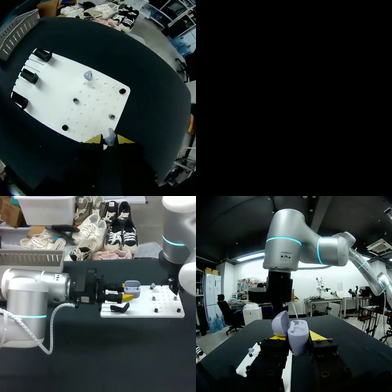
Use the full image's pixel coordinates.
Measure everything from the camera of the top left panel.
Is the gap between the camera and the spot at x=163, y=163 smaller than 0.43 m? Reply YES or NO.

YES

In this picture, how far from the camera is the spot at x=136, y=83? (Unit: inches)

Close to 8.1 in.

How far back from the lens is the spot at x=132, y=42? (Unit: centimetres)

I'd estimate 22.4 cm.

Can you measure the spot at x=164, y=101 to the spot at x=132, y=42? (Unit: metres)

Roughly 0.219 m in a straight line.

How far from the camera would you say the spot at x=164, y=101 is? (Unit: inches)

It's about 8.4 in away.

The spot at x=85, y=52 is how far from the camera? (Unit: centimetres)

Roughly 19.8 cm.

